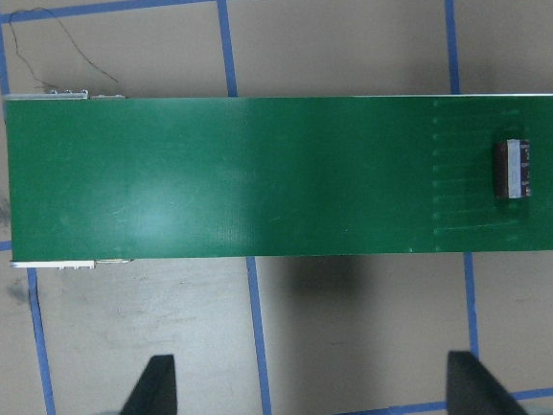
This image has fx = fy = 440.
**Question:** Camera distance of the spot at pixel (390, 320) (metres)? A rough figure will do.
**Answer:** approximately 0.50m

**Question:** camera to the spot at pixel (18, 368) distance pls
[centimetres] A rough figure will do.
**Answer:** approximately 49cm

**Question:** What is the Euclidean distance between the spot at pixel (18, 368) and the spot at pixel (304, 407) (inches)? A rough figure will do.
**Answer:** approximately 13in

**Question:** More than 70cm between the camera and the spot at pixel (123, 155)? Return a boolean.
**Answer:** false

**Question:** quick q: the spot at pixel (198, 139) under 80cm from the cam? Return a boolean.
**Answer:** true

